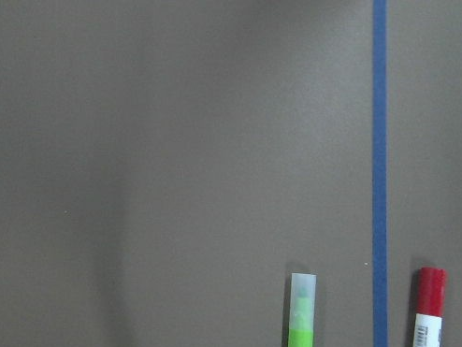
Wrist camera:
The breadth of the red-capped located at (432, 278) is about 16 millimeters.
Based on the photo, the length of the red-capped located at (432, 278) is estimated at 31 millimeters.
